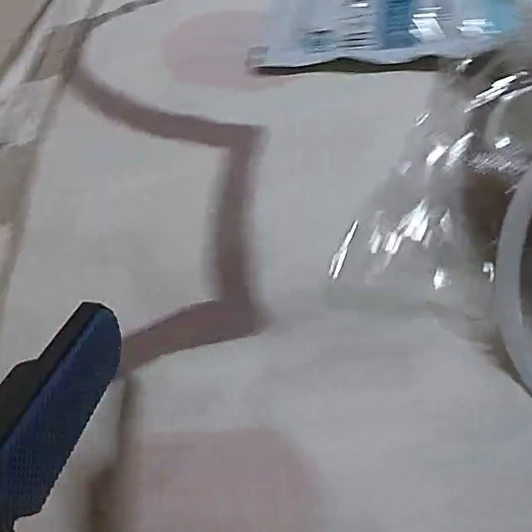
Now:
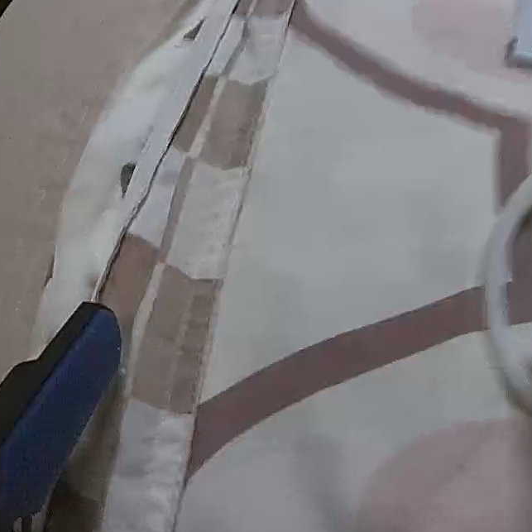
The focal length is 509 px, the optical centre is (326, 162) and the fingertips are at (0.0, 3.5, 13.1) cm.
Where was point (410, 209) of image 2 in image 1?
[142, 239]
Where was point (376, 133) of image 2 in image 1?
[118, 171]
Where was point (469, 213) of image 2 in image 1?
[193, 233]
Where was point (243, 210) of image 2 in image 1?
[16, 260]
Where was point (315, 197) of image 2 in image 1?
[64, 239]
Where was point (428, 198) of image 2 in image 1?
[158, 225]
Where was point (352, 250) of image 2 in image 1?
[88, 283]
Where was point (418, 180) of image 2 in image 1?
[148, 209]
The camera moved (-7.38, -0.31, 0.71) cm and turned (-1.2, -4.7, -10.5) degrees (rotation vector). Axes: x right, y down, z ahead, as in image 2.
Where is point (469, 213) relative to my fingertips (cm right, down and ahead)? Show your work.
Same point in image 1: (193, 233)
Lens distortion: small
Corrected for the turn = (193, 233) rotated by (1.2, 4.7, 10.5) degrees = (227, 200)
Disparity in x = 227 − 469 = -242 px
Pixels from centre = 227 − 326 = -99 px
Depth = (focal length × move right − pixels from centre × move ahead) ÷ disparity = (509 × (-7.38) − (-99) × 0.71) ÷ (-242) = (-3756.42 − (-70.29)) ÷ (-242) = -3686.13 ÷ (-242) = 15.2 cm
Right of the camera ≈ 4.4 cm
Down from the camera ≈ 1.6 cm
From the fingertips = (right, down, depth) − fingertips = (4.4, 1.6, 15.2) − (0.0, 3.5, 13.1) = (4.4, -1.9, 2.1) cm
Between the fingers? no
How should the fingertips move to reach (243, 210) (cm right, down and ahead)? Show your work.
Same point in image 1: (16, 260)
Lens distortion: too large to triangulate
Depth ≈ 15.1 cm
Right of the camera = (x − centre x) × depth ÷ focal length = (243 − 326) × 15.1 ÷ 509 = -2.5 cm
Down from the camera = (y − centre y) × depth ÷ focal length = (210 − 162) × 15.1 ÷ 509 = 1.4 cm
From the fingertips = (right, down, depth) − fingertips = (-2.5, 1.4, 15.1) − (0.0, 3.5, 13.1) = (-2.5, -2.1, 2.0) cm
Between the fingers? no
